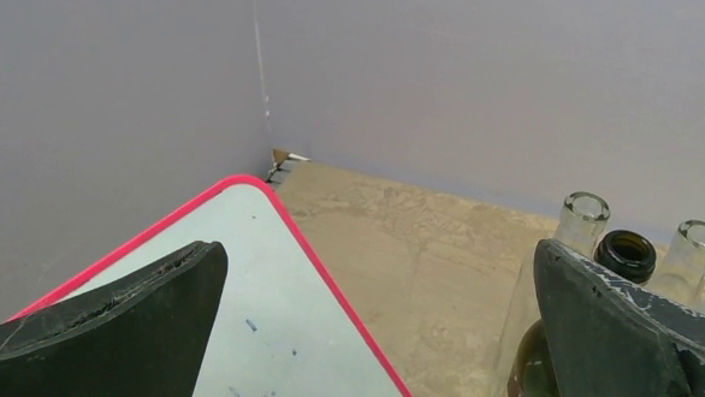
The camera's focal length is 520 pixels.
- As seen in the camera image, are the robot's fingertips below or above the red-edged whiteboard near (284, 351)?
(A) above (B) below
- (A)
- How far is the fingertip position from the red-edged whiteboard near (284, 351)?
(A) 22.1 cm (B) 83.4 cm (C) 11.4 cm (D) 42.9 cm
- (A)
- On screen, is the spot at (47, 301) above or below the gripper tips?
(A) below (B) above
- (A)
